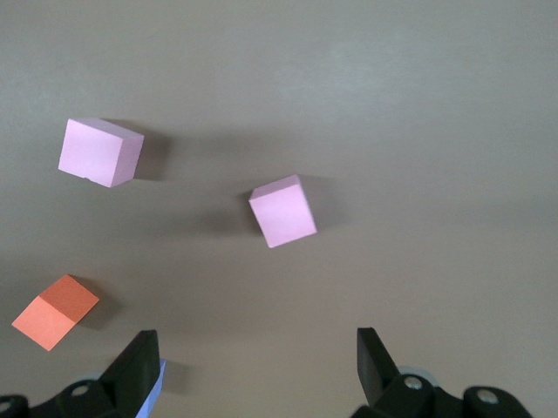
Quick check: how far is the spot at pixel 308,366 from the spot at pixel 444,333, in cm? 20.8 centimetres
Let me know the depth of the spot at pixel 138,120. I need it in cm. 42.2 centimetres
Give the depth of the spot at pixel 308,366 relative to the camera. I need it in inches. 20.3 inches
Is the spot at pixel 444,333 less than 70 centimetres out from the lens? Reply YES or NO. YES
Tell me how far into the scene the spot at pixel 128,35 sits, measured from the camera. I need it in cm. 39.4 centimetres
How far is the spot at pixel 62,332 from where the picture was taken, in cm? 44.0 centimetres
